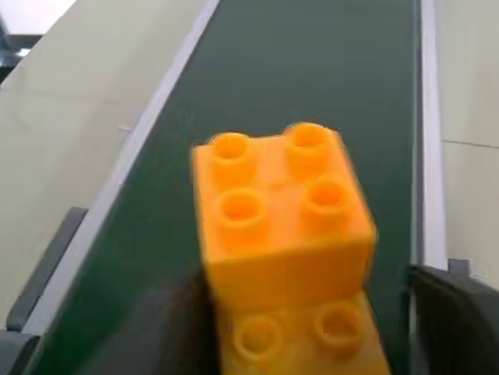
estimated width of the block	32 mm
